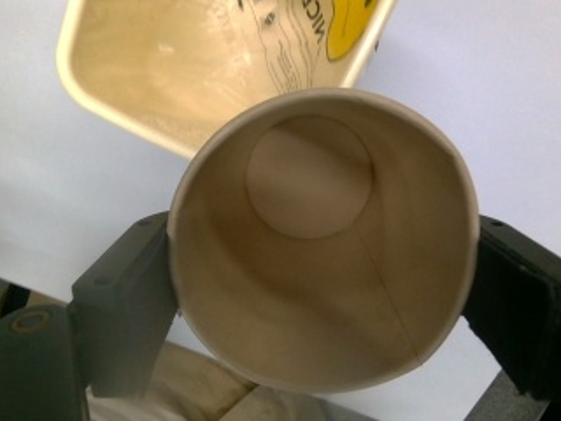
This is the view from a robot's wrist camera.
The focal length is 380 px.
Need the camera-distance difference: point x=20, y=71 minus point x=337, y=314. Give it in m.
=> 0.242 m
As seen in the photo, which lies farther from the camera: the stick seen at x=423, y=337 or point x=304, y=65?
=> not in view
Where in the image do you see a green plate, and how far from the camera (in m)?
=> not in the image
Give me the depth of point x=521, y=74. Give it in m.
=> 0.362 m
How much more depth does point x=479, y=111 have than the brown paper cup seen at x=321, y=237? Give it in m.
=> 0.209 m
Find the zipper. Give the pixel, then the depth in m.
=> zipper not found
